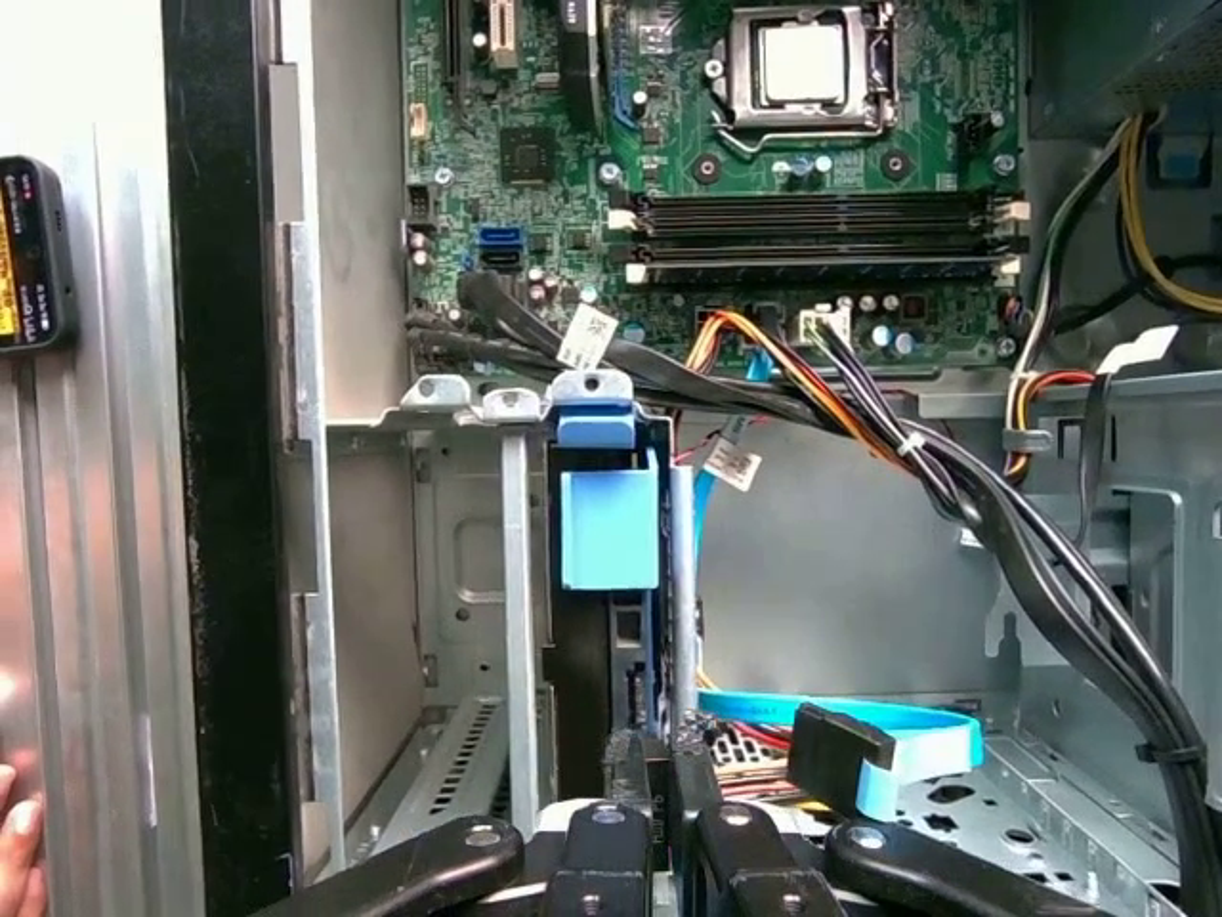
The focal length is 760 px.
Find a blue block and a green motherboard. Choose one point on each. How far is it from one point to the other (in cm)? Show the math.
Blue block: pixel (608, 507), depth: about 16.5 cm
Green motherboard: pixel (503, 157), depth: about 29.9 cm
Offset in the image plane: about 13.8 cm
Depth offset = 29.9 - 16.5 = 13.4 cm
Distance = sqrt(offset in the image plane^2 + depth offset^2) = sqrt(13.8^2 + 13.4^2) = 19.2 cm
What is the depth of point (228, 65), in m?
0.144
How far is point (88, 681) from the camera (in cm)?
32.9
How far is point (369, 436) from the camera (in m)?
0.260
